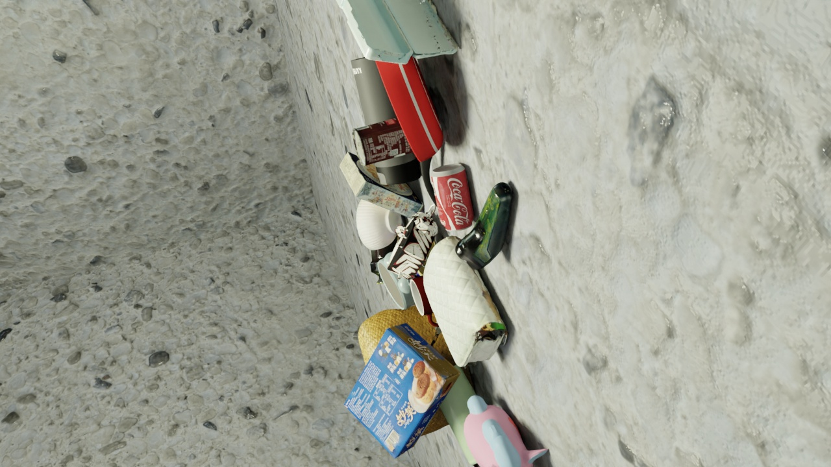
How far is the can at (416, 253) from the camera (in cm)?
124.8
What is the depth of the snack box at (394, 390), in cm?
116.1
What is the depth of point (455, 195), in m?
0.893
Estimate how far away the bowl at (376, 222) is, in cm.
125.6
